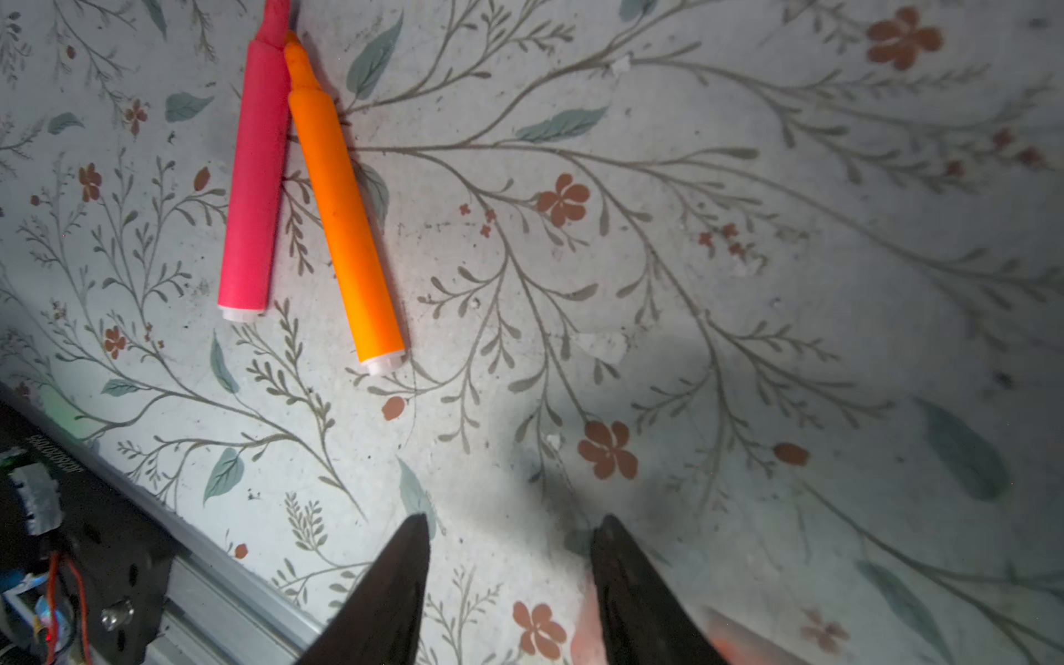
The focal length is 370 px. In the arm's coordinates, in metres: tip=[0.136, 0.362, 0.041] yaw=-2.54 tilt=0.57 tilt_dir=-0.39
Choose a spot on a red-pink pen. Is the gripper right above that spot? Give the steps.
Red-pink pen: pixel (264, 102)
Spot straight below the gripper: (539, 488)
Offset right in the image ~ -0.101 m
Offset up in the image ~ 0.128 m
Image right, in the arm's axes = (cos(yaw), sin(yaw)) = (cos(-2.54), sin(-2.54)) = (-0.824, -0.566)
Image up, in the arm's axes = (-sin(yaw), cos(yaw)) = (0.566, -0.824)
Move = offset right * image right + offset up * image up = -0.101 * (-0.824, -0.566) + 0.128 * (0.566, -0.824) = (0.156, -0.048) m
Target = tip + move = (0.136, 0.362) + (0.156, -0.048) = (0.292, 0.314) m
Distance to move = sqrt(0.156**2 + (-0.048)**2) = 0.163 m
Lined up (within 0.02 m)? 0.163 >= 0.02, so no
